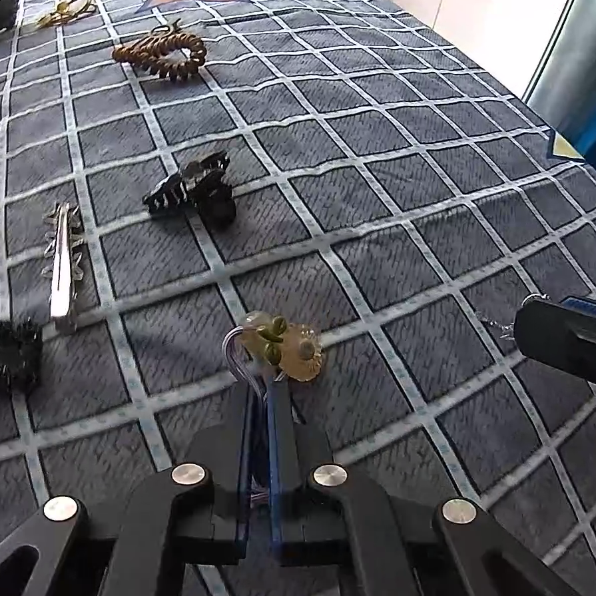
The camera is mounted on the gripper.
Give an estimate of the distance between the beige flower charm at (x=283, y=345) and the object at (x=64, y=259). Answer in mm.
90 mm
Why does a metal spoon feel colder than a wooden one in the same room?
Metal conducts heat away from your hand faster than wood does.
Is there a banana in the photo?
No, there isn't.
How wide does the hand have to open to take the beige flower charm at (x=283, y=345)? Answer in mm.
17 mm
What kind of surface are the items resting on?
A dark grey checked cloth
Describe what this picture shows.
A gripper holds a hair accessory with a pale flower-shaped decoration, with hair clips and a coiled brown band lying around it on checked fabric.
